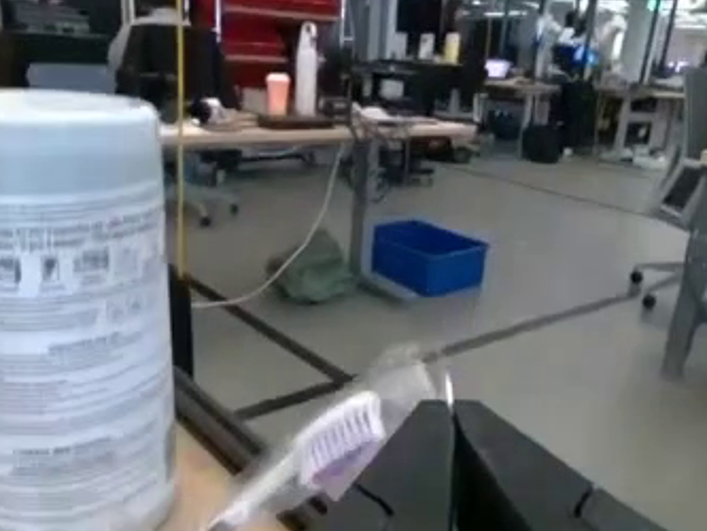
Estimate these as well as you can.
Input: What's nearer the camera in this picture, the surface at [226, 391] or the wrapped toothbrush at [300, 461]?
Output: The wrapped toothbrush at [300, 461].
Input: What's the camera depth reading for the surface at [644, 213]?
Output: ~4.90 meters.
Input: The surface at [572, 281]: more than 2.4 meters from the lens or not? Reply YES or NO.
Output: YES.
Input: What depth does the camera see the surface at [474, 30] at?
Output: ~5.56 meters.
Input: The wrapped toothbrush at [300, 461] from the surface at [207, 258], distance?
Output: ~3.42 meters.
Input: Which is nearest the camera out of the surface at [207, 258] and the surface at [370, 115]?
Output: The surface at [370, 115].
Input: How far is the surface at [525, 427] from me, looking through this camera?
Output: ~2.10 meters.
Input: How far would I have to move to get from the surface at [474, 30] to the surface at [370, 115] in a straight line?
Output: ~3.05 meters.
